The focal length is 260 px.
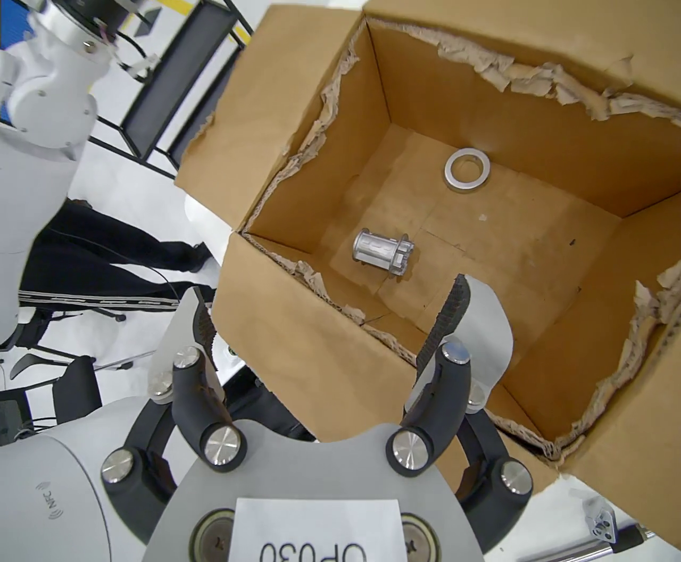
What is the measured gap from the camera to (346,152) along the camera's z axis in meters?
0.311

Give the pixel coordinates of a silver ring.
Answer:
(467, 170)

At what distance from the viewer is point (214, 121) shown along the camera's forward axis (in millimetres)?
275

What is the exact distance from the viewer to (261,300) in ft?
0.818

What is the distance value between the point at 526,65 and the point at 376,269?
0.249 meters

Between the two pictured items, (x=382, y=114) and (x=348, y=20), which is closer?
(x=348, y=20)

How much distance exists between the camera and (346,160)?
1.057 ft

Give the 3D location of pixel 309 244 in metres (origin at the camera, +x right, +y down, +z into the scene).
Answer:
(-0.025, -0.040, 0.368)

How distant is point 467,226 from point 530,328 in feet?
0.445

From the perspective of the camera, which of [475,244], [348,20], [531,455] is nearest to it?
[531,455]

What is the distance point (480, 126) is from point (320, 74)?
6.72 inches

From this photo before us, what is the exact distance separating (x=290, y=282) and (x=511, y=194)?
0.277 meters

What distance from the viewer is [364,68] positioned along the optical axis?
25.0 centimetres

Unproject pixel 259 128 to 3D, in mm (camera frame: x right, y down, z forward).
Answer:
(-65, -141, 250)

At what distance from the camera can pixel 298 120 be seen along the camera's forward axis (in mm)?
233

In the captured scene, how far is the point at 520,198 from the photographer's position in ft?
0.933

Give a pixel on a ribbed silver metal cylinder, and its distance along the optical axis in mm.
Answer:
(383, 251), 305 mm

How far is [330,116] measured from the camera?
0.241 meters

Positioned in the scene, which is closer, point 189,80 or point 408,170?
point 408,170
